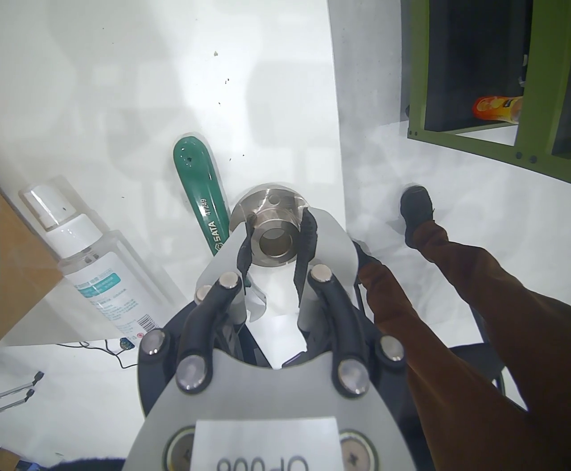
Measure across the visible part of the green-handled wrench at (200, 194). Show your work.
Real size: about 2.1 cm
Endpoints: (189, 199), (220, 187)
Size in pixels = sqrt((220 - 189)^2 + (199 - 187)^2) = 33 px
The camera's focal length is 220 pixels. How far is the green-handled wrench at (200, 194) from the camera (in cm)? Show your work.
Depth = focal length * real size / size in pixels = 220 * 2.1 / 33 = 14.0 cm
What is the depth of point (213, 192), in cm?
13.3
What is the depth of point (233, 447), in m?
0.042
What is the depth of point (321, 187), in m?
0.139
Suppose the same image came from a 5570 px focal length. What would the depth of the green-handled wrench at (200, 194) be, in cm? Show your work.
Depth = focal length * real size / size in pixels = 5570 * 2.1 / 33 = 354.5 cm
